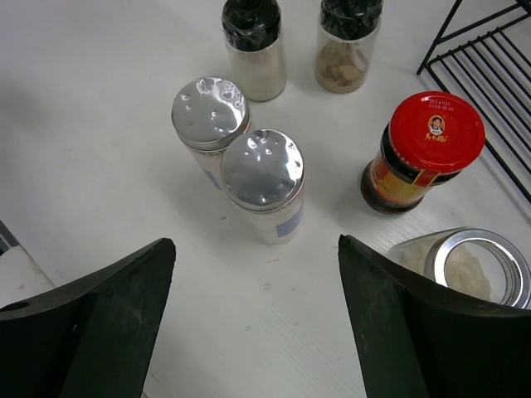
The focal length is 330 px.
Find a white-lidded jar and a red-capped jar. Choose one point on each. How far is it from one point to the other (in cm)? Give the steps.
White-lidded jar: pixel (262, 167), depth ≈ 21.9 cm
Red-capped jar: pixel (434, 136), depth ≈ 23.2 cm
Gap in the image plane ≈ 12.5 cm
Depth gap = 23.2 - 21.9 = 1.3 cm
Total distance = √(gap in the image plane² + depth gap²) = √(12.5² + 1.3²) = 12.6 cm
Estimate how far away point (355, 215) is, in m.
0.355
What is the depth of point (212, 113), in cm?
23.6
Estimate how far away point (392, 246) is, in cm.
34.2
